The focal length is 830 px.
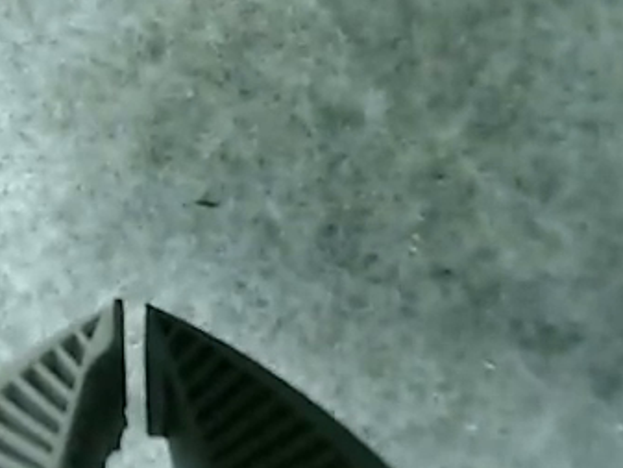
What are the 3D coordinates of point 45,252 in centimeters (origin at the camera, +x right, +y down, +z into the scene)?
(-4.6, 0.3, 14.2)

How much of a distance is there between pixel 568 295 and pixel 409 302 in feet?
0.08

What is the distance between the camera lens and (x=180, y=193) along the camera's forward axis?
137mm

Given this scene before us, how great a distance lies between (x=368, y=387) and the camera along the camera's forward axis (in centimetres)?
13.7

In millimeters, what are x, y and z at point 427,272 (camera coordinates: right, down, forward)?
(18, 6, 133)

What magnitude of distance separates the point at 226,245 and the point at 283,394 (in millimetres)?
39

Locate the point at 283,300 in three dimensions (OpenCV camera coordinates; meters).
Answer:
(-0.005, 0.011, 0.137)

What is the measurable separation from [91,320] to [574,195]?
0.07 metres

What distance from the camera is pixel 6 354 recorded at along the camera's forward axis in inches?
5.74

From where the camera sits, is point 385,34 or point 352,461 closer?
point 352,461

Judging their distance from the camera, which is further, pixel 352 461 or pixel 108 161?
pixel 108 161

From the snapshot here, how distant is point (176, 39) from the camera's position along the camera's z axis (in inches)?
5.25

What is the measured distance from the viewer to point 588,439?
134mm

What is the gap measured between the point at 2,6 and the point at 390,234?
76mm

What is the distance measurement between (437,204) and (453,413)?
0.03 m

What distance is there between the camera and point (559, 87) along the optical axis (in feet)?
0.42

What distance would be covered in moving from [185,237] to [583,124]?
0.06 m

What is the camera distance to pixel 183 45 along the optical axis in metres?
0.13

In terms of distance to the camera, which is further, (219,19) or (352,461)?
(219,19)

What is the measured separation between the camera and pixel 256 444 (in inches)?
3.79

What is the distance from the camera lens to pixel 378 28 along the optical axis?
5.08 inches
